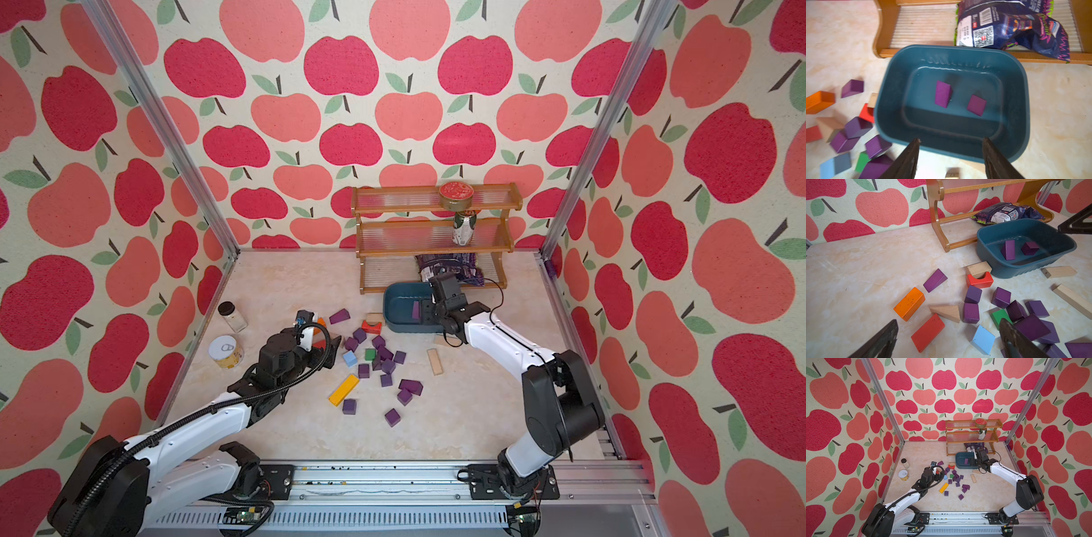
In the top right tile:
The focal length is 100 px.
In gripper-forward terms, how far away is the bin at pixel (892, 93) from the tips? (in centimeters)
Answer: 11.4 cm
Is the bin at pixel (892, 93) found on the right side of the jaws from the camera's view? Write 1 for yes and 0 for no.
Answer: 0
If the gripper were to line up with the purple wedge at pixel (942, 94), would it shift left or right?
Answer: Left
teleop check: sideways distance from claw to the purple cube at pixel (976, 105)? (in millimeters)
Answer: Right 49 mm
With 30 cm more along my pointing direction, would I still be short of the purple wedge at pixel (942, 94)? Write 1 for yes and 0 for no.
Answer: 0
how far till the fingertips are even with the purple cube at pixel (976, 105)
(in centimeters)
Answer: 9.0 cm
